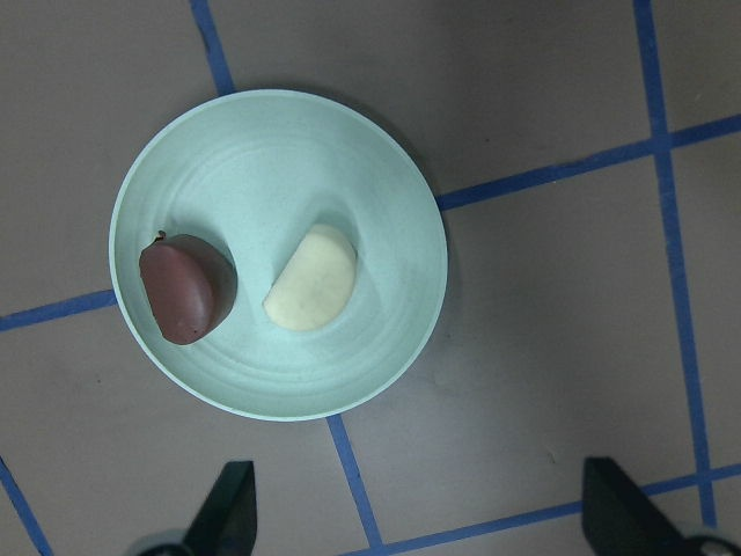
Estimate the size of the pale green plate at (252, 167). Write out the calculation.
Real span ≈ 19.8 cm
Edge pixels: (109, 255), (446, 255)
Apparent span = 446 - 109 = 337 px
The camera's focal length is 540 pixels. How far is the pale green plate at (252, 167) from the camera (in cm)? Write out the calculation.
Distance = focal length · real span / apparent span = 540 · 19.8 / 337 = 31.7 cm
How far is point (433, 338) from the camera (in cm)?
35.5
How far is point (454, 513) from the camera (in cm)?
39.0
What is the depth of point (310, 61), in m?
0.311
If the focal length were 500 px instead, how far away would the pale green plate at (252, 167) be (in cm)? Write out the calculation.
Distance = focal length · real span / apparent span = 500 · 19.8 / 337 = 29.4 cm
